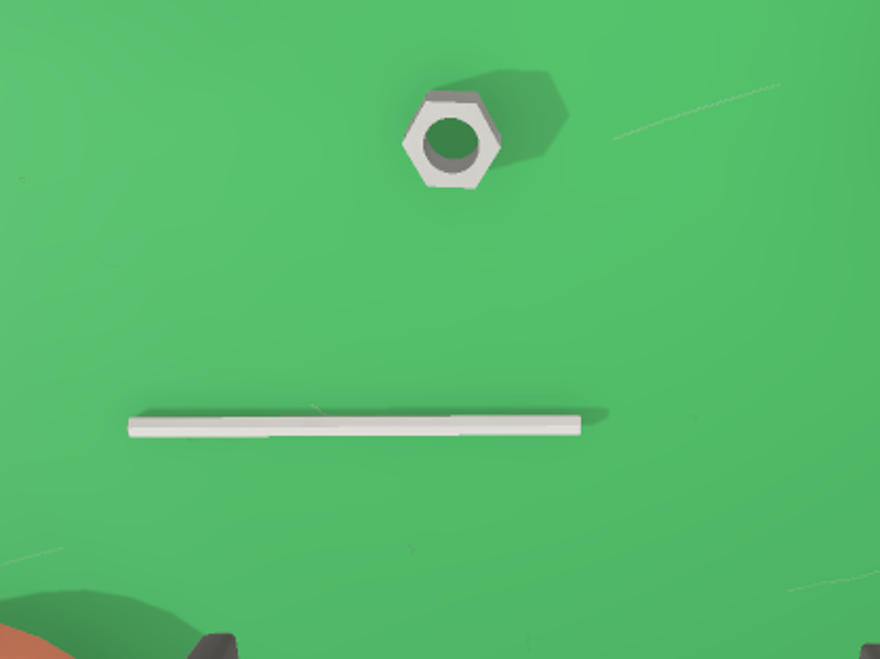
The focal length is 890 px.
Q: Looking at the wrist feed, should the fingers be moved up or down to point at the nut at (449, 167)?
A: up
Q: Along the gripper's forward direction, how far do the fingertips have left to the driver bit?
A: about 63 millimetres
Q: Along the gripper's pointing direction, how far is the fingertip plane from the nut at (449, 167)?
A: about 54 millimetres
